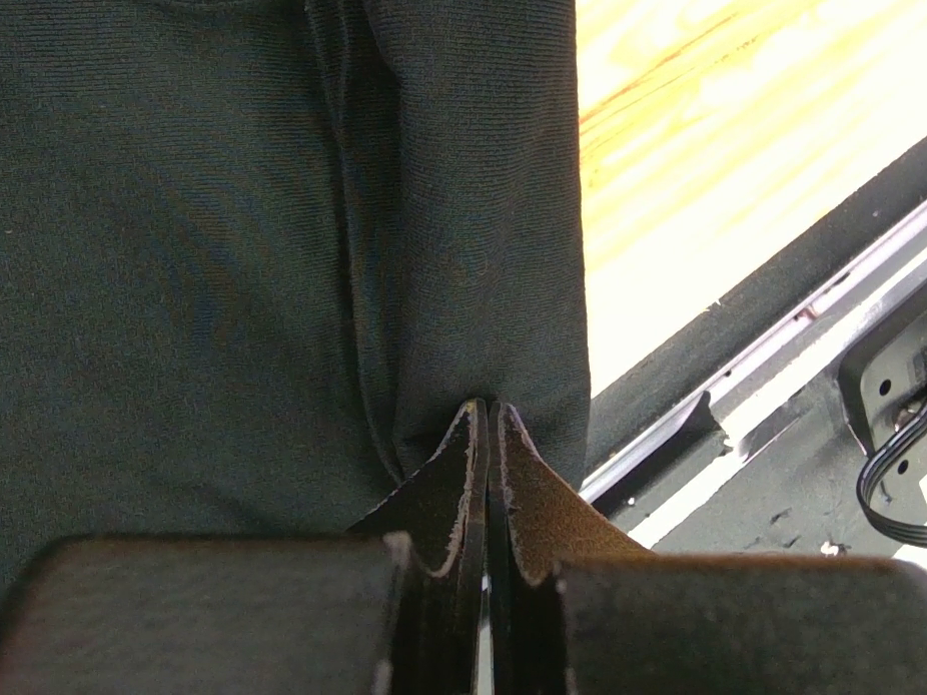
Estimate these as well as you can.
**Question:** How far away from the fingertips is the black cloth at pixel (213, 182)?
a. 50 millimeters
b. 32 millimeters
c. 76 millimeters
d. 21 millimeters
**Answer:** c

